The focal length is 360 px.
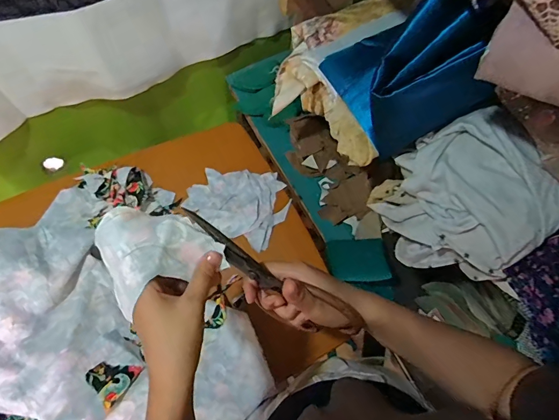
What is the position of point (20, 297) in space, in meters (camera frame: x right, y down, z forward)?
(-0.373, 0.125, 0.501)

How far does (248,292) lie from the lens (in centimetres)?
36.3

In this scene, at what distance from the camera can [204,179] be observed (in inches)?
27.00

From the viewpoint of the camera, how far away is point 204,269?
314mm

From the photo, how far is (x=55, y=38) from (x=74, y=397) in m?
0.64

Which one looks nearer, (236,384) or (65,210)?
(236,384)

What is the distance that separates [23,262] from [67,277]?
0.210 ft

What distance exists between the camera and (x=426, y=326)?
0.37 metres

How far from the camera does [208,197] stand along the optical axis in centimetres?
65.9

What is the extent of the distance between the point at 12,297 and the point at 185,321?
0.37 meters

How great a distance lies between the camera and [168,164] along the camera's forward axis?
2.291ft

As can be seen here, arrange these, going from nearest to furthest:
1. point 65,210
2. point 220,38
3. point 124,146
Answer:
point 65,210, point 220,38, point 124,146

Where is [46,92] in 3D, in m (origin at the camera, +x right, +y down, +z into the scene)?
(-0.501, -0.253, 0.754)

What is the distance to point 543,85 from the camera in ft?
1.04

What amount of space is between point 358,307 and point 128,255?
215mm

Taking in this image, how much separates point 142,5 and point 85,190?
0.38 meters

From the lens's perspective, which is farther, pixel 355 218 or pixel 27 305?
pixel 355 218

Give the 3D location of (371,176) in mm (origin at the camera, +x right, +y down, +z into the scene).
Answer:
(192, -70, 784)

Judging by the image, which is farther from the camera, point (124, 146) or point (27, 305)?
point (124, 146)

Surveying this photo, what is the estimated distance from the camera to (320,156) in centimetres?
80.3

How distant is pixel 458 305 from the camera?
66.7cm

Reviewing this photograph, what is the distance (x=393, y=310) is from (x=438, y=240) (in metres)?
0.15

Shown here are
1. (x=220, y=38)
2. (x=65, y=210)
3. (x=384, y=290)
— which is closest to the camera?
(x=65, y=210)
